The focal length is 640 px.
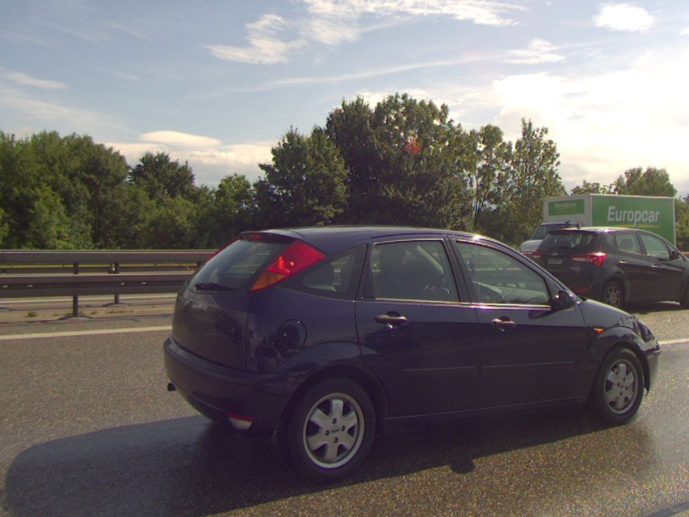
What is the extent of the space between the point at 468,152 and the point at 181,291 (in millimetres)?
44811

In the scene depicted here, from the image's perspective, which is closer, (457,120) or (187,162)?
(457,120)

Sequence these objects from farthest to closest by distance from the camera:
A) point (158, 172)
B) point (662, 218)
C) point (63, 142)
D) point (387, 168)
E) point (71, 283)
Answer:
point (158, 172) > point (63, 142) > point (387, 168) > point (662, 218) > point (71, 283)

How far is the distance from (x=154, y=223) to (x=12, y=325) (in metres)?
31.2

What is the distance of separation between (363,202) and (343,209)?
5.15ft

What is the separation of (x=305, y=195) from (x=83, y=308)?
27.9 metres

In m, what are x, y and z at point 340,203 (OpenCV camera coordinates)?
(-0.28, -3.45, 41.50)

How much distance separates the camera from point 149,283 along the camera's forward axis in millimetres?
3676

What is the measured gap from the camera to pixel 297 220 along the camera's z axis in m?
39.8

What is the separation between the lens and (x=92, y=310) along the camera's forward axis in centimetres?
1052

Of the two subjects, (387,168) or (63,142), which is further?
(63,142)

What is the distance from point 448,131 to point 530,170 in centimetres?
1030

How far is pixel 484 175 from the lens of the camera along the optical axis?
51.9m

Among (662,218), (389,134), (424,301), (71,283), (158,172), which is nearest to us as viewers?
(424,301)

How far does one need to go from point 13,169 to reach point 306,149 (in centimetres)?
2729

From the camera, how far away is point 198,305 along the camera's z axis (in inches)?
135

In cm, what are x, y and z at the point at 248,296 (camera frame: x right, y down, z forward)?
(-54, 20, 360)

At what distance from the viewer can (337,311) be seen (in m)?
3.77

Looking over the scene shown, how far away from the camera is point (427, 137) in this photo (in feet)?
151

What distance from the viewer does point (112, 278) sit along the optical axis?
10054 millimetres

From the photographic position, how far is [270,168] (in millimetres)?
40799

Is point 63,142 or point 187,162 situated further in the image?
point 187,162

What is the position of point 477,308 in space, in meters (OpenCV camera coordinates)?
(0.89, 0.32, 4.27)
